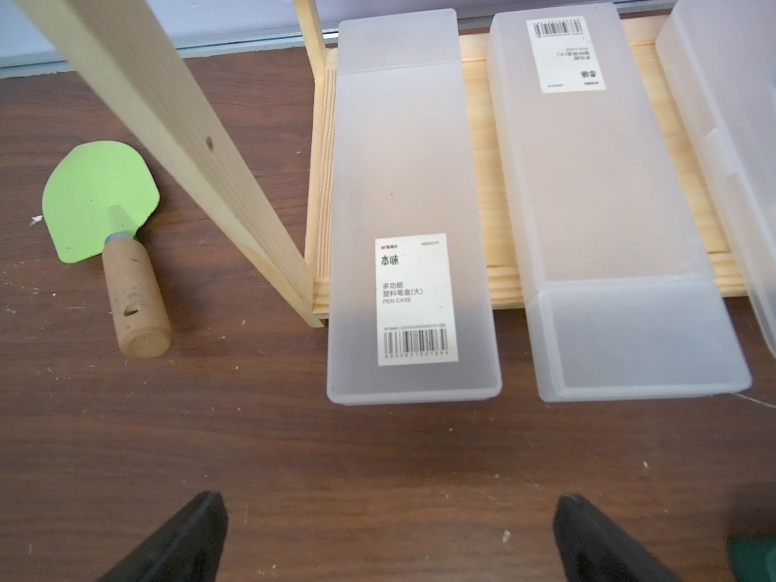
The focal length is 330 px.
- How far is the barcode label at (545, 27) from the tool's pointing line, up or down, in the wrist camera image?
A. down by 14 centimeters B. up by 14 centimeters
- B. up by 14 centimeters
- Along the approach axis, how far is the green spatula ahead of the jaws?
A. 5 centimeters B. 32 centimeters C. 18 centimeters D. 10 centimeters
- C. 18 centimeters
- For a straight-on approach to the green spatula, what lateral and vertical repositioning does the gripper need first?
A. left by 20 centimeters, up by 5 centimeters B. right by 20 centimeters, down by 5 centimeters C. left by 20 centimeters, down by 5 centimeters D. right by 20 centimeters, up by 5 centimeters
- A. left by 20 centimeters, up by 5 centimeters
